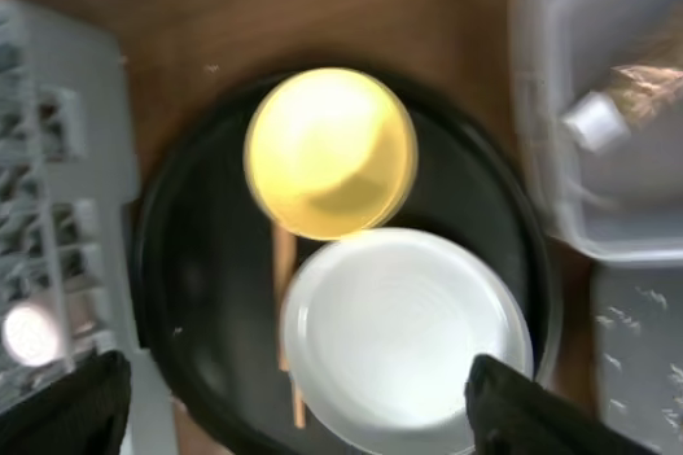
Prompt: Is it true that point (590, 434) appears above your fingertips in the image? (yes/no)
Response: no

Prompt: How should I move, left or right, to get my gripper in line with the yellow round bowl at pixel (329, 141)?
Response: right

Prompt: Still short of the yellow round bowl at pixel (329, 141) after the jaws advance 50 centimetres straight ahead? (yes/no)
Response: no

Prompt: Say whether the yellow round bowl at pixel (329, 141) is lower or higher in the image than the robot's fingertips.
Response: higher

